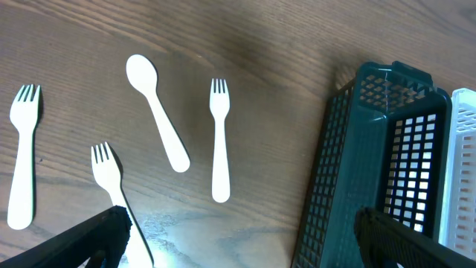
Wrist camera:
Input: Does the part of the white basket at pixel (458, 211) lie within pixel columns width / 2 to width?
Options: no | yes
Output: yes
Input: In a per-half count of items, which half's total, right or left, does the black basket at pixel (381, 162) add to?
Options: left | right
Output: right
